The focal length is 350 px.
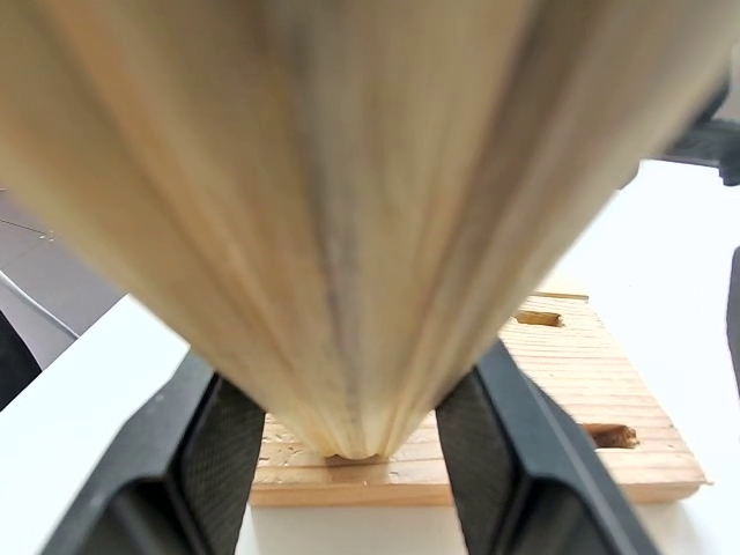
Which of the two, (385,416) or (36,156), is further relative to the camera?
(385,416)

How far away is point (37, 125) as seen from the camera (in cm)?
3.4

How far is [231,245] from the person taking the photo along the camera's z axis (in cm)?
4.5

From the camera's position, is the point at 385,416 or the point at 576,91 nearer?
the point at 576,91

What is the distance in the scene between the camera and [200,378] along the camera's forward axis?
65mm

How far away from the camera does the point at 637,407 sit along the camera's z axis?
0.145 m

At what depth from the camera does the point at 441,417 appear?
77 millimetres

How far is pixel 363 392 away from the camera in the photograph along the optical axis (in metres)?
0.066

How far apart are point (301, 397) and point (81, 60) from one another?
5.7 centimetres

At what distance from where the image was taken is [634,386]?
5.96 inches

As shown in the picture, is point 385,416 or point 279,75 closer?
point 279,75

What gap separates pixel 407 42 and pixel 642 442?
0.557 ft

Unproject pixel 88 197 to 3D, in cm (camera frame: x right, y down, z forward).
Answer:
(-3.1, -1.1, 3.9)

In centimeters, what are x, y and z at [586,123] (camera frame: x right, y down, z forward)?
(2.3, -1.8, 3.6)

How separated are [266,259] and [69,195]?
0.022 metres

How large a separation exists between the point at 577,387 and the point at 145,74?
0.172 meters

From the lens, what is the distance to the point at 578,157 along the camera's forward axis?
0.039 meters

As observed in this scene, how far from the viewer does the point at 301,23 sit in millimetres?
29

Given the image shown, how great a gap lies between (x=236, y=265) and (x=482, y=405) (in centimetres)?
4.6

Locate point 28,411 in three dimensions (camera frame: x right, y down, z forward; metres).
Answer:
(-0.167, 0.057, 0.172)
